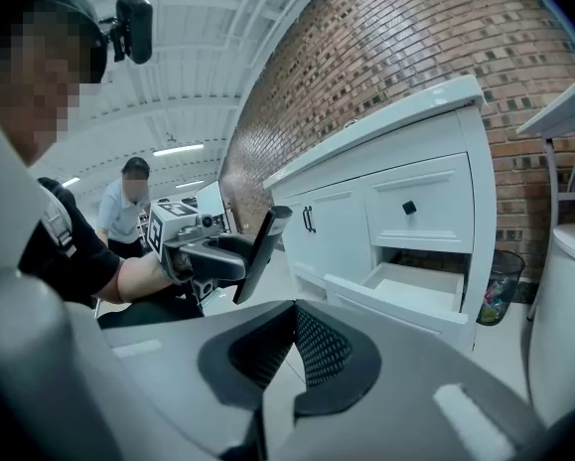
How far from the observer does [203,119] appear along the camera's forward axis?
2421mm

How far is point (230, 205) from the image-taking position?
178.04 inches

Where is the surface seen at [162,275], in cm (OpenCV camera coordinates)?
(-22.3, 8.1, 21.9)

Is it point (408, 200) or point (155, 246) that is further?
point (408, 200)

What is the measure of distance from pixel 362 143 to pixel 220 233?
0.435 metres

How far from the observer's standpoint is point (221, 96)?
82.30 inches

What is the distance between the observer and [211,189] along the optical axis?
3680 mm

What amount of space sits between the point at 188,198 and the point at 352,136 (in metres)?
5.344

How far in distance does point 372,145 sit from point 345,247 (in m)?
0.365

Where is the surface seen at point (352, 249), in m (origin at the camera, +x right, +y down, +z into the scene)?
(0.237, 0.072, 0.520)

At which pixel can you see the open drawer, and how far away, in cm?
[412, 296], 32.3 cm

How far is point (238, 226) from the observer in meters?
4.377

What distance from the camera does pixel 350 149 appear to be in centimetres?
40.7

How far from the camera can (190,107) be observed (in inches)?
76.47

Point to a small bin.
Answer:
(497, 283)

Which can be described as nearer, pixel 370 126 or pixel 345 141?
pixel 370 126

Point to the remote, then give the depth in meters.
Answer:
[257,249], 0.150 meters

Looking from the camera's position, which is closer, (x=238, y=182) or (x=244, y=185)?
(x=244, y=185)

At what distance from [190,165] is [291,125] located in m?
3.967

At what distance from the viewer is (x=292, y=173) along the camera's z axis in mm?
654
